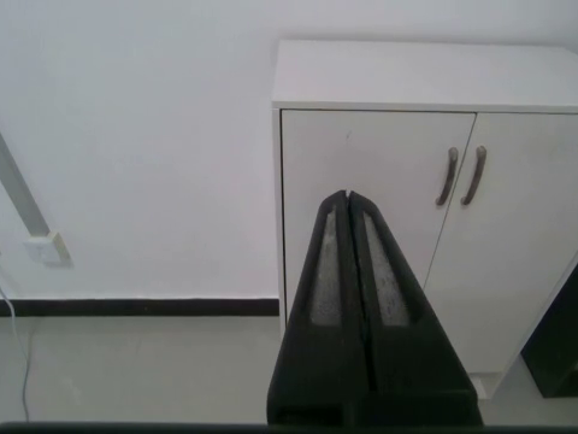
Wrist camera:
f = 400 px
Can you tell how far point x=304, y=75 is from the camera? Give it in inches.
19.4 inches

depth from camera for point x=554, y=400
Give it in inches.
36.0 inches

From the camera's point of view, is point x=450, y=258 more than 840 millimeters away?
no

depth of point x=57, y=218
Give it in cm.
90.4 centimeters

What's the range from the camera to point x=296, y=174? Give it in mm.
491 millimeters

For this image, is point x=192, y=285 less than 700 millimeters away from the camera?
no

